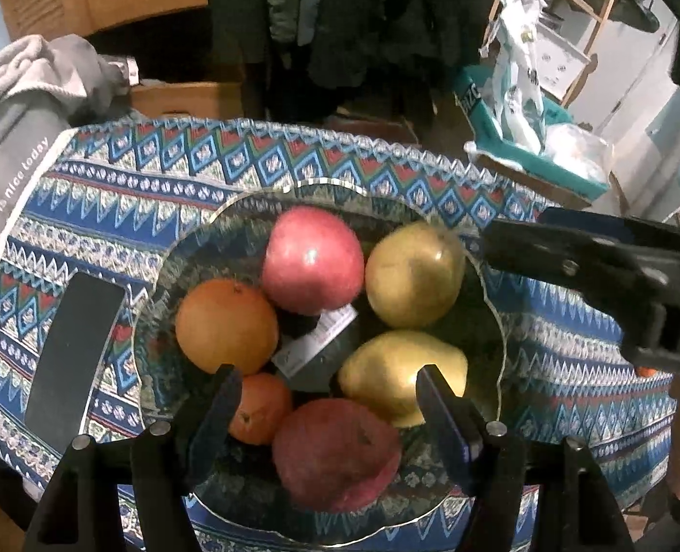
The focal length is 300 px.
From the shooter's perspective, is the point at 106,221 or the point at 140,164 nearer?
the point at 106,221

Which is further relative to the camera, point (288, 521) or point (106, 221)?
point (106, 221)

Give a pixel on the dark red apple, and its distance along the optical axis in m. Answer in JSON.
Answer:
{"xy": [336, 453], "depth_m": 0.126}

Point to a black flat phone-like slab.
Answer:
(71,351)

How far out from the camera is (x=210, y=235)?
195mm

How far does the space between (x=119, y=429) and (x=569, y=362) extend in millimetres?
413

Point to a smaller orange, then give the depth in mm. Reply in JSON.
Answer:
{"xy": [263, 412], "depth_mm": 152}

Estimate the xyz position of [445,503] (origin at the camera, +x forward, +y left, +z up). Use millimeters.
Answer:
(168, -83, -171)

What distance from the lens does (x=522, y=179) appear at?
0.446 m

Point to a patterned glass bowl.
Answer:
(159, 341)

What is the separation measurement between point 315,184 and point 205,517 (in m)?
0.258

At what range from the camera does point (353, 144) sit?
0.914 ft

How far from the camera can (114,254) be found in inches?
8.45

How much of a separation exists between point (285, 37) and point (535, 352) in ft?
1.782

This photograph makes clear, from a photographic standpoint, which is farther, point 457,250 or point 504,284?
point 504,284

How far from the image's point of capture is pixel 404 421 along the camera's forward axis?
0.536 feet

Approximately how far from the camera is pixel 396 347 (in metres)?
0.170

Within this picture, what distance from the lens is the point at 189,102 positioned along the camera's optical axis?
568 millimetres

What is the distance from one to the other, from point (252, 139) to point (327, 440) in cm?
26.6

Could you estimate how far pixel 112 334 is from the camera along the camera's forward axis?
18.8cm

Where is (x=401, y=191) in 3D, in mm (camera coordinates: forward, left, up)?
(273, -59, 81)
